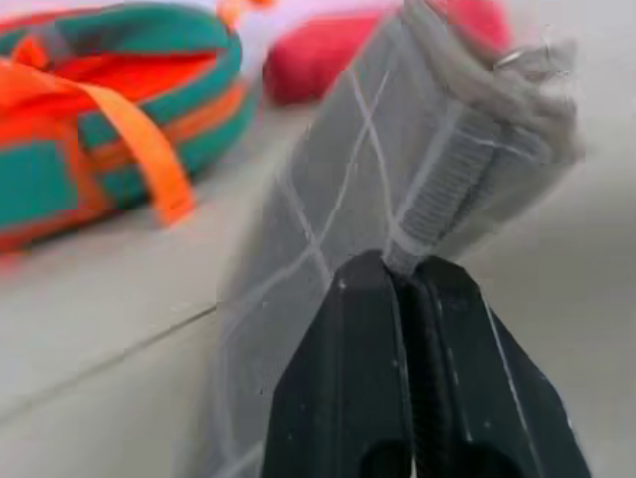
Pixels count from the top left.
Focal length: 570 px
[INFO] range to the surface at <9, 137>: 36.3 centimetres
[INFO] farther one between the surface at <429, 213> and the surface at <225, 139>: the surface at <225, 139>
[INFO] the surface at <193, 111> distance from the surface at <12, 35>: 14.9 centimetres
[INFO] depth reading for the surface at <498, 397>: 6.1 centimetres
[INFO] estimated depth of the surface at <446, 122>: 7.8 centimetres
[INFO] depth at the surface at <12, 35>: 41.8 centimetres
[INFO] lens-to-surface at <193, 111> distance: 39.3 centimetres
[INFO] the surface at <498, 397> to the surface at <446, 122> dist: 3.7 centimetres
